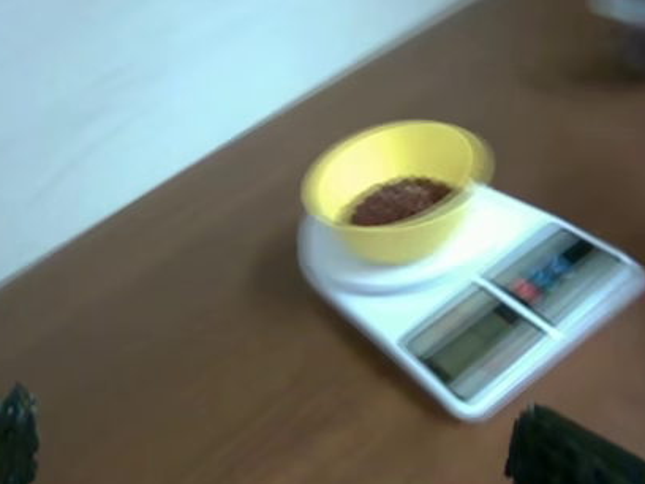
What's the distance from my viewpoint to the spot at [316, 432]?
I'd say 32.5 centimeters.
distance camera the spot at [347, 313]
Maybe 36.9 centimeters.
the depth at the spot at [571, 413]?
Looks like 29.2 centimeters.
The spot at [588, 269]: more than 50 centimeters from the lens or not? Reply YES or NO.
NO
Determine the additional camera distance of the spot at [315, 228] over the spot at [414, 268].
Around 6.3 centimeters deeper.
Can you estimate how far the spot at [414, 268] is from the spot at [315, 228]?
About 9.7 centimeters apart.
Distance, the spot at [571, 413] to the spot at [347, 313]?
I'd say 14.9 centimeters.
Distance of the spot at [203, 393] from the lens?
That's 37.4 centimeters.
